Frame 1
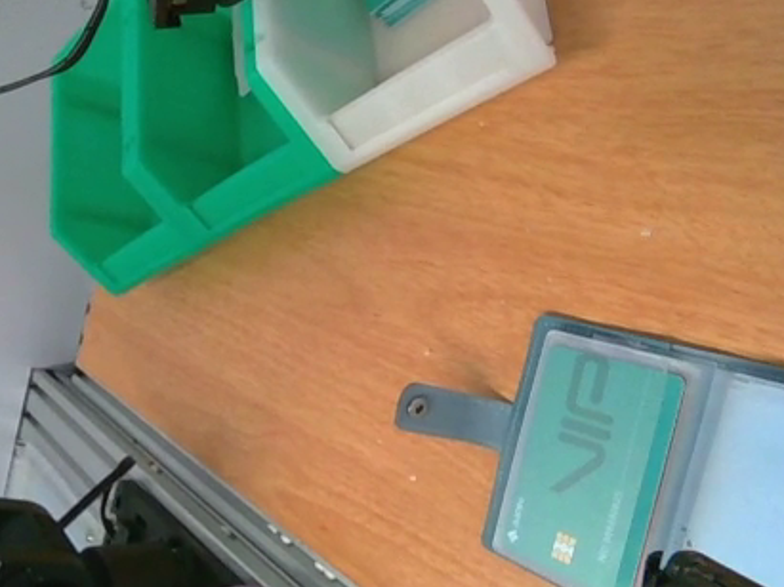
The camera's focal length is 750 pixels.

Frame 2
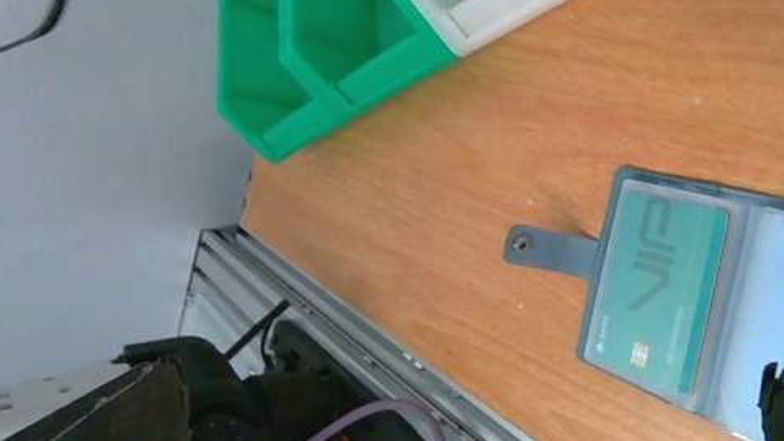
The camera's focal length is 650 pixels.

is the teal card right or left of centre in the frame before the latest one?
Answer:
right
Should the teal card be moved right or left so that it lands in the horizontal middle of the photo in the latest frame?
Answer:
left
